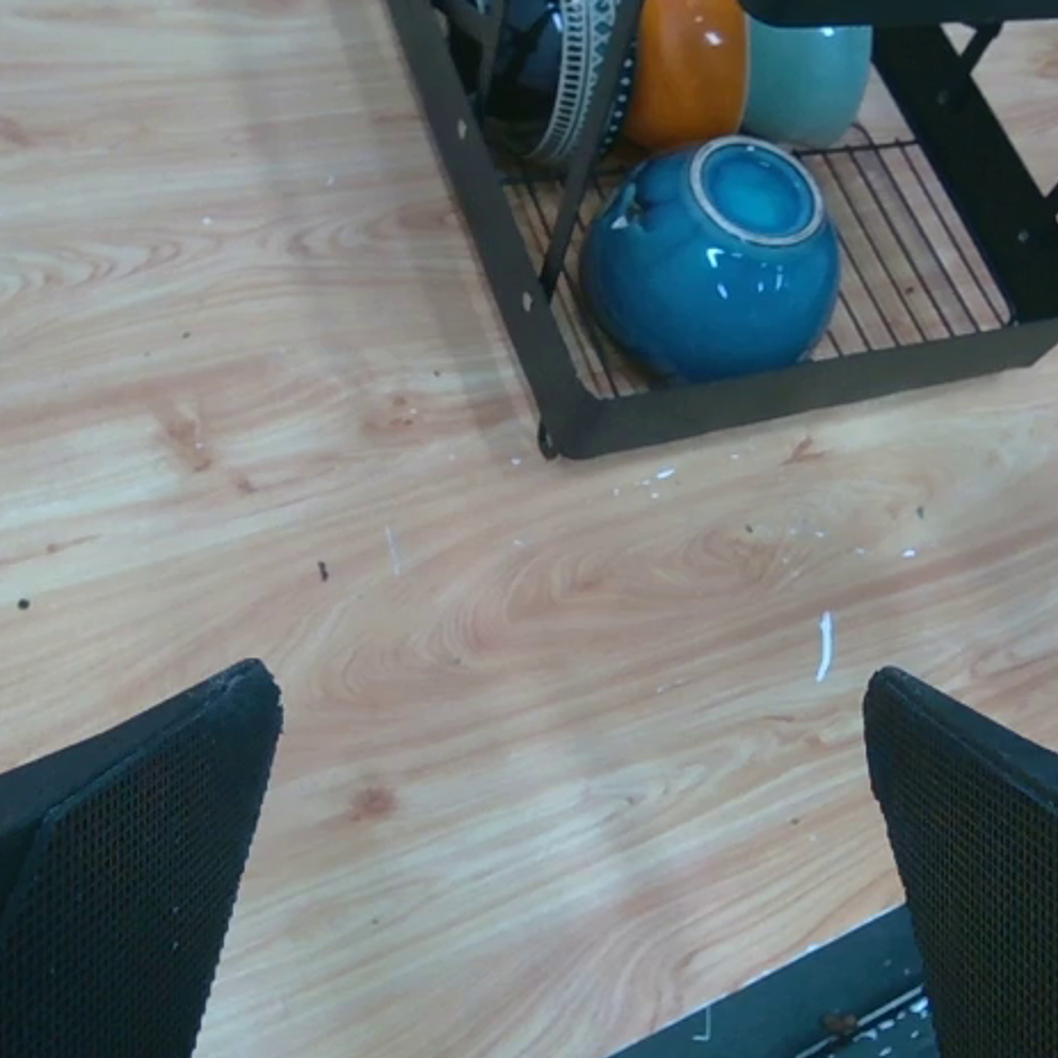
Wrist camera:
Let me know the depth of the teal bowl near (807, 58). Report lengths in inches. 18.4
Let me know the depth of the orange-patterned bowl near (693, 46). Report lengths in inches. 17.4
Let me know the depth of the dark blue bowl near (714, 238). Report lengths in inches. 16.1
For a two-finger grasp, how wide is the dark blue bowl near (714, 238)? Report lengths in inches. 4.4
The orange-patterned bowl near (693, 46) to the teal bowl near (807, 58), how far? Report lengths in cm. 6.3
